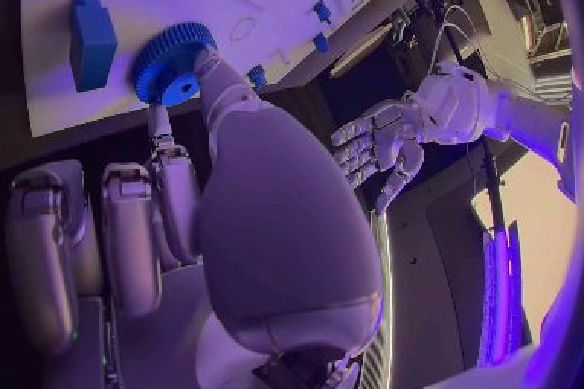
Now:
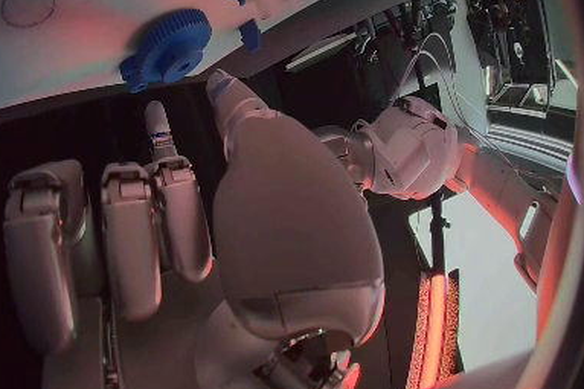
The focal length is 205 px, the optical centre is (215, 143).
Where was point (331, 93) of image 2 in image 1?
[378, 89]
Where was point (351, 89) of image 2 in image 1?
[397, 80]
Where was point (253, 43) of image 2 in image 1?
[324, 49]
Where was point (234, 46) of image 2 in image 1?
[306, 55]
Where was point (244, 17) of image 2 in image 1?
[317, 32]
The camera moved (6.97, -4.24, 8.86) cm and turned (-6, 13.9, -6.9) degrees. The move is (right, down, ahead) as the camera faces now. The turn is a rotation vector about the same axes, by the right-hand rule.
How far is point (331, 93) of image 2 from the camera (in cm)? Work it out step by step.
Same point in image 1: (378, 89)
Lens distortion: too large to triangulate
Depth by eye ≈ 212.4 cm
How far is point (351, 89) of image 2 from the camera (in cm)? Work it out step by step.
Same point in image 1: (397, 80)
Lens distortion: too large to triangulate
Depth by eye ≈ 200.8 cm
